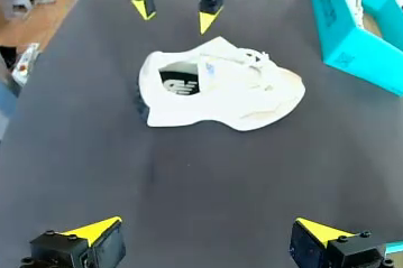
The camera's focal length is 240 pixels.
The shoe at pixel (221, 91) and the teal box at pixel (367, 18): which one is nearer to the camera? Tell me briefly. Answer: The shoe is in front.
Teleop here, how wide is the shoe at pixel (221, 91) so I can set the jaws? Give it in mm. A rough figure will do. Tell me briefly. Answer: Probably around 135mm.
